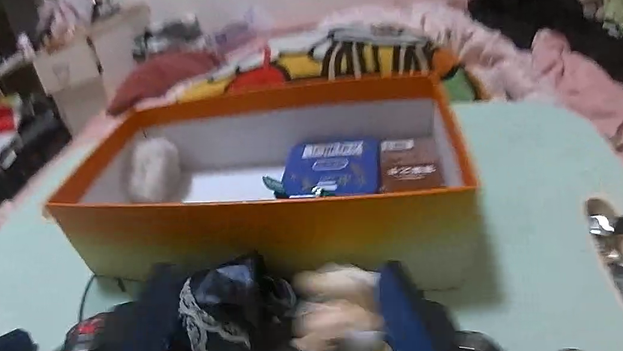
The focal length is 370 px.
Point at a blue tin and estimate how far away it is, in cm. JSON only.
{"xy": [333, 166], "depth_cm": 24.9}
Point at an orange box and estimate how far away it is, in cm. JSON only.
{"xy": [278, 226], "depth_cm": 17.3}
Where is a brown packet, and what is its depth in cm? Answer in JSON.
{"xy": [411, 171], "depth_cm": 22.9}
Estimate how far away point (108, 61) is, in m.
1.426
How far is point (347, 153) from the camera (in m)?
0.258
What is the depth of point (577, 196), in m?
0.201
